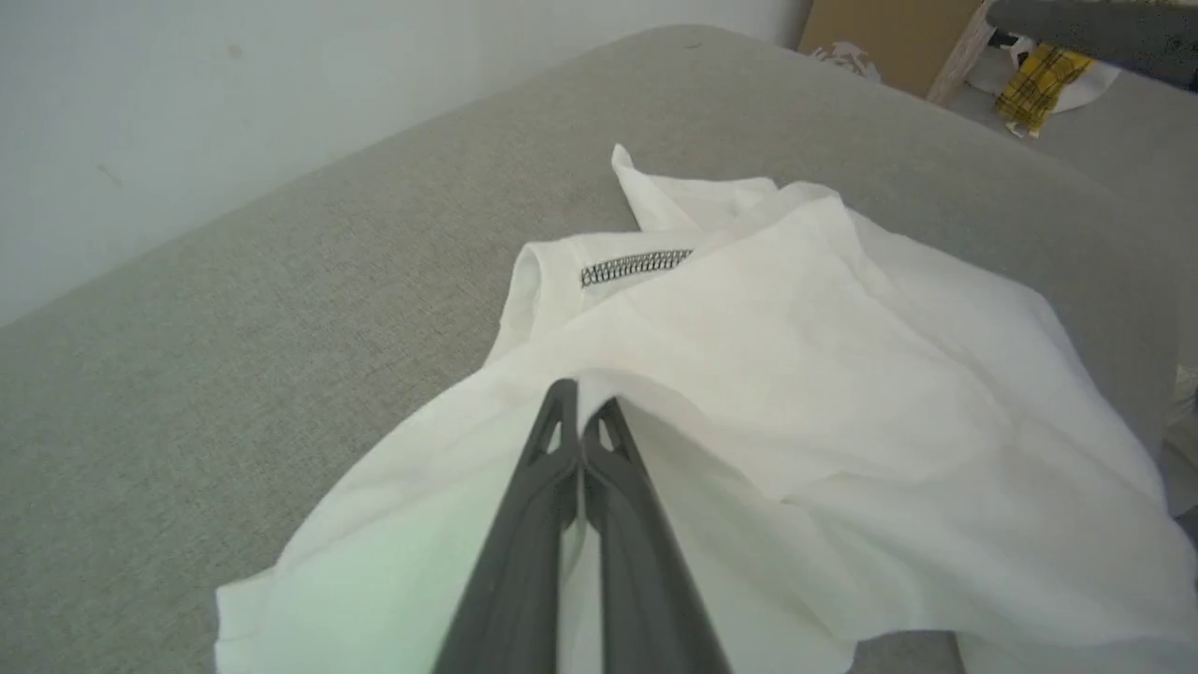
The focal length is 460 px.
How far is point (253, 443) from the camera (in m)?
0.18
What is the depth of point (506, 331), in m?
0.21
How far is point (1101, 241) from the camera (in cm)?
29.5
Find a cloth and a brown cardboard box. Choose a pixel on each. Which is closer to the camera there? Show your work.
Cloth: pixel (1054, 66), depth ~ 85.5 cm
Brown cardboard box: pixel (909, 43), depth ~ 77.7 cm
Comparison: 77.7 < 85.5
Closer: brown cardboard box
